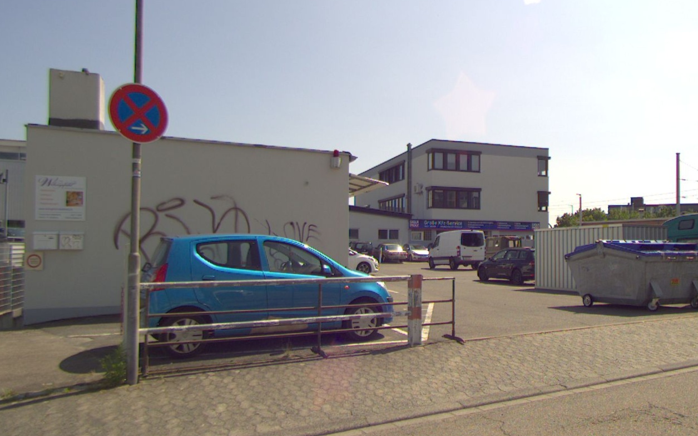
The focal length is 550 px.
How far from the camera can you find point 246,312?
7.14 meters

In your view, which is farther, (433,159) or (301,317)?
(433,159)

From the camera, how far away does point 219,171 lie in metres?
11.7

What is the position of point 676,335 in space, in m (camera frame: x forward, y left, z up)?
(7.72, -4.96, -1.71)

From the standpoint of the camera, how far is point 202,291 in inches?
272

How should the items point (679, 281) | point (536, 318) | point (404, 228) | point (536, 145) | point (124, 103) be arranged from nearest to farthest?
point (124, 103)
point (536, 318)
point (679, 281)
point (404, 228)
point (536, 145)

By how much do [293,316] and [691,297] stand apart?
8980 mm

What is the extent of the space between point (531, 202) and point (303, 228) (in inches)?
1797

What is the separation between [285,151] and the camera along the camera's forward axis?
39.5 ft

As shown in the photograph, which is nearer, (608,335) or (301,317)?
(301,317)

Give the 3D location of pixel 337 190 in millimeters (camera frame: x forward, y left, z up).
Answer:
(12284, 214, 586)

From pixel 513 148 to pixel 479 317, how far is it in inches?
1831

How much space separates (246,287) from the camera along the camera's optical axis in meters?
7.13

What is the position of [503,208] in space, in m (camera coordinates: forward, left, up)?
(52.59, -15.28, 0.89)

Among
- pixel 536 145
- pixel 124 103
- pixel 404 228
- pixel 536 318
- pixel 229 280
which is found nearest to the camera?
pixel 124 103

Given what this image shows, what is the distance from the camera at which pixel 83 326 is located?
30.2 feet

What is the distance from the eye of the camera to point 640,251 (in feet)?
34.1

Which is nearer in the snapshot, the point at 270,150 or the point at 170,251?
the point at 170,251

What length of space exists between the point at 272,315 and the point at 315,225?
4977 mm

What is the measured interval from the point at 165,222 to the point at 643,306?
984 centimetres

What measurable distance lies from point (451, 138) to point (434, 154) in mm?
2237

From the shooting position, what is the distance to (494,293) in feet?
48.4

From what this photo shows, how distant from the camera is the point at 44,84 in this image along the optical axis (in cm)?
1126
